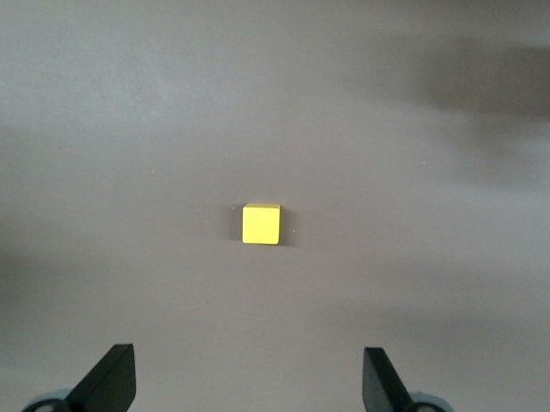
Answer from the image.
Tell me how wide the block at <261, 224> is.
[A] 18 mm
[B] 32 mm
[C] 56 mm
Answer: C
